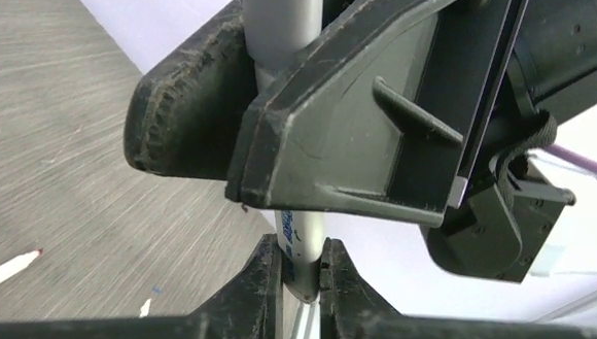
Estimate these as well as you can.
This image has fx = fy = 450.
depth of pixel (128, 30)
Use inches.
23.1 inches
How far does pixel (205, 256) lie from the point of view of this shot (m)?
0.455 meters
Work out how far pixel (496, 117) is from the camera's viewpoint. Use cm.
21.5 centimeters
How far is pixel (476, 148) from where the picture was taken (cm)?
13.0 centimeters
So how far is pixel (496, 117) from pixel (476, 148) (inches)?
3.8 inches
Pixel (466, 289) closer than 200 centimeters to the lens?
yes
